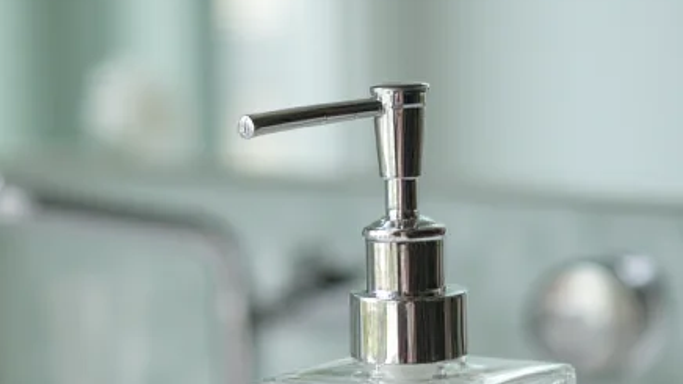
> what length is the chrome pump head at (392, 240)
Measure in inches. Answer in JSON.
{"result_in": 2.7}
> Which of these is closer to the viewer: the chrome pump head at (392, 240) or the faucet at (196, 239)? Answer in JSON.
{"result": "chrome pump head"}
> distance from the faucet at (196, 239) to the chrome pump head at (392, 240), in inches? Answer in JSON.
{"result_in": 15.8}
